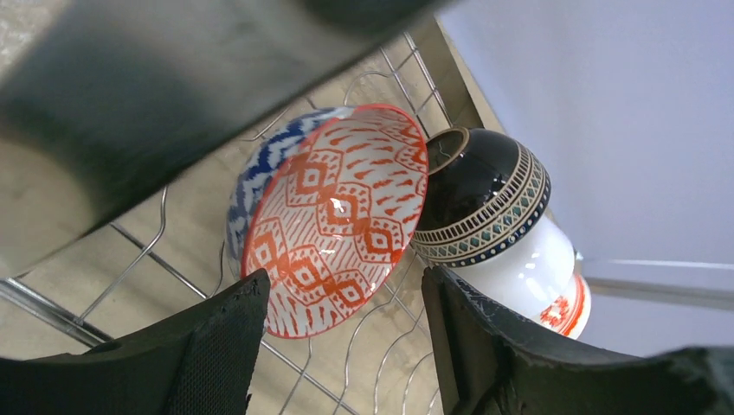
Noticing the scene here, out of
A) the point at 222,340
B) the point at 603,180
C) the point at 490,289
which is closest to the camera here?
the point at 222,340

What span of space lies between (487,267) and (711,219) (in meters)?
0.540

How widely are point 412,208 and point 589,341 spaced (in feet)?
2.302

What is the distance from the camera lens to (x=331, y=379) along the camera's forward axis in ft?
0.958

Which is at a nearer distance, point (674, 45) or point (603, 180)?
point (674, 45)

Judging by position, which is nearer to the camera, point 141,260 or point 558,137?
point 141,260

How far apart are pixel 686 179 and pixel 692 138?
86mm

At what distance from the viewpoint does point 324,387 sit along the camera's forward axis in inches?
11.25

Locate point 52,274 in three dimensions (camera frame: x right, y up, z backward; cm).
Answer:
(-15.1, -3.0, -17.3)

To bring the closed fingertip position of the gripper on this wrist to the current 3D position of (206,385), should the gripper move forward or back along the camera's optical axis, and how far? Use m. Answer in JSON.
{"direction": "back", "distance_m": 0.063}

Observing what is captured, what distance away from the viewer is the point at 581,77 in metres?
0.455

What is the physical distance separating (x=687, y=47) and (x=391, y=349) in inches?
17.10

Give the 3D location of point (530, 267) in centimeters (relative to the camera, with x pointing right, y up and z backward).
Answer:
(11.6, -4.2, -27.2)

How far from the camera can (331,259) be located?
0.208 meters

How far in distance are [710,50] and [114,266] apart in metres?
0.553

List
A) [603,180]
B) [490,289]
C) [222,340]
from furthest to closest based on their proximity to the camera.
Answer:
1. [603,180]
2. [490,289]
3. [222,340]

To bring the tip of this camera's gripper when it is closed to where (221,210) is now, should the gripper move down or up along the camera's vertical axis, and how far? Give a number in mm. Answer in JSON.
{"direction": "up", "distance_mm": 25}

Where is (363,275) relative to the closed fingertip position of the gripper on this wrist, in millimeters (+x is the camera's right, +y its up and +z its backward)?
(2, -11, -62)

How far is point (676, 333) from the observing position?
0.652 meters

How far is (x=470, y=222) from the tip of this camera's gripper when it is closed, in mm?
111

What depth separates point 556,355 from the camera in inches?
2.54

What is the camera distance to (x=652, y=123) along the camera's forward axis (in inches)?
18.67

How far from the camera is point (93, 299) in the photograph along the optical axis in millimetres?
184

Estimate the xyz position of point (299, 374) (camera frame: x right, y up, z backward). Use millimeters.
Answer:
(-54, -119, -270)

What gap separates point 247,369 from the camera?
115mm

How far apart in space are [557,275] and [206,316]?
0.851 ft
